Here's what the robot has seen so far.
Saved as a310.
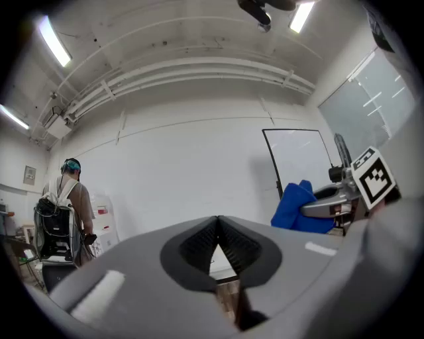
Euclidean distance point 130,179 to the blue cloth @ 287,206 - 148 cm
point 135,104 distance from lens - 134 cm
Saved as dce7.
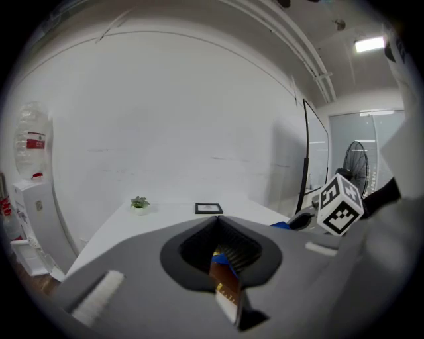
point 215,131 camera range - 64 cm
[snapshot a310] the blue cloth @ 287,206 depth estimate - 17 cm
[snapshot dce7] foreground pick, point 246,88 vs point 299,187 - point 246,88
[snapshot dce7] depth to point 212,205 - 60 cm
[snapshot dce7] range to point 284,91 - 93 cm
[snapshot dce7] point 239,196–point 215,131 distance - 53 cm
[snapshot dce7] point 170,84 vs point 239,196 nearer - point 170,84
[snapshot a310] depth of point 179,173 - 109 cm
